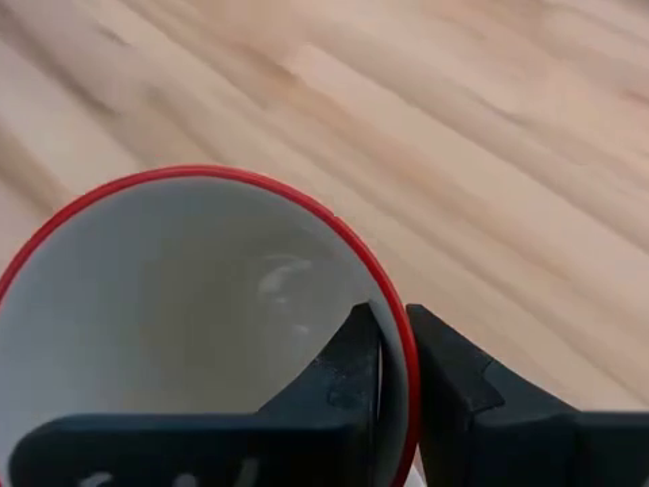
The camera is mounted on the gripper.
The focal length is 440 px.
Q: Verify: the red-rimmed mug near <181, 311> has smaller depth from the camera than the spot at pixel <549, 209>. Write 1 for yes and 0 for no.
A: 1
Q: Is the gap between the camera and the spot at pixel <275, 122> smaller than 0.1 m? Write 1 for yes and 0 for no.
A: 0
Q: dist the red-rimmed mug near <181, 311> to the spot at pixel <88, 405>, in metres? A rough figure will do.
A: 0.03 m
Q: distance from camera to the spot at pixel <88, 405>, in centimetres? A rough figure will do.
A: 12 cm
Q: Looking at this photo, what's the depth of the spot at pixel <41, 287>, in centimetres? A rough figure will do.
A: 11 cm
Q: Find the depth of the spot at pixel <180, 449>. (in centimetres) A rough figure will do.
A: 4 cm
